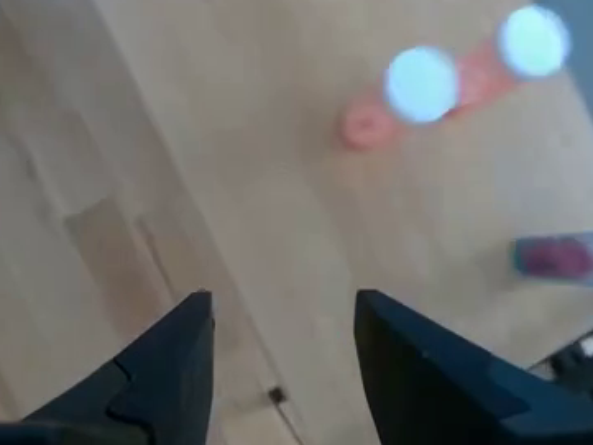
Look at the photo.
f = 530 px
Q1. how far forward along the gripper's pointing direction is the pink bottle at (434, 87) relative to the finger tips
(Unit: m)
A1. 0.089 m

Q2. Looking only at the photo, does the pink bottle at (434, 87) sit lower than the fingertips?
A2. No

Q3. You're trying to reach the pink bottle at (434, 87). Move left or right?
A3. Right

